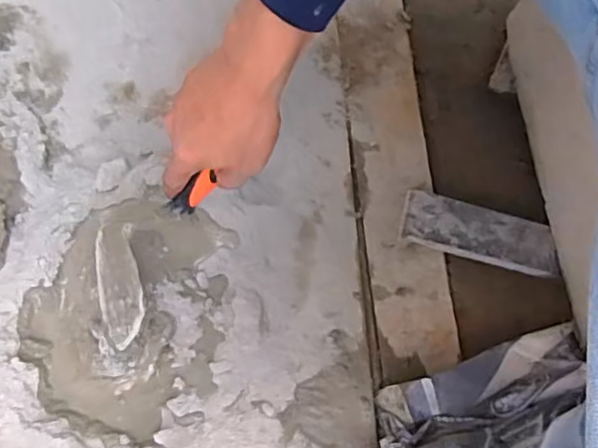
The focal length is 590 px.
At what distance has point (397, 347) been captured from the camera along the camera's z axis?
58.9 cm

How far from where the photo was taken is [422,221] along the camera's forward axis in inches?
23.92

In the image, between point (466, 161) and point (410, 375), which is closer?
point (410, 375)

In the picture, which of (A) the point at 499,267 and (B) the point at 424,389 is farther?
(A) the point at 499,267

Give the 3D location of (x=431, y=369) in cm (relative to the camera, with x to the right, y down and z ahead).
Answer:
(13.0, 14.3, 58.4)

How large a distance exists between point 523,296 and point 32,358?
19.16 inches

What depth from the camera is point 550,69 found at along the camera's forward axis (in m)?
0.567

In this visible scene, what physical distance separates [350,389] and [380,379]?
0.101 feet

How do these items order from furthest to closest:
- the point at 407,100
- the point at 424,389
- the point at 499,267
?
the point at 407,100
the point at 499,267
the point at 424,389

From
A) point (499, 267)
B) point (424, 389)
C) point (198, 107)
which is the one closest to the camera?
point (198, 107)

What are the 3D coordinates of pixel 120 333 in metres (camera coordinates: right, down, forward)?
(-0.160, 0.098, 0.529)

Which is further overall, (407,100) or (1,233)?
(407,100)

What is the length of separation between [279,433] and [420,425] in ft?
0.435

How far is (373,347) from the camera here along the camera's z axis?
59.0 cm

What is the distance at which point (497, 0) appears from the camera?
71.9 centimetres

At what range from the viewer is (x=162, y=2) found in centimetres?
71.4

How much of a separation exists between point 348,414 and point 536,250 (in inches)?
10.01

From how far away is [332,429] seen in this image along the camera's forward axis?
56.3cm

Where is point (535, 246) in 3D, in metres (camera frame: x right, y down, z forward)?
(0.243, 0.024, 0.608)

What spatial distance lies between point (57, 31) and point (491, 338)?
1.971ft

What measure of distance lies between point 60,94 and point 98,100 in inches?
1.70

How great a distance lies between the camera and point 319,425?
1.847ft

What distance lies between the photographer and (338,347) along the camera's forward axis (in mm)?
587
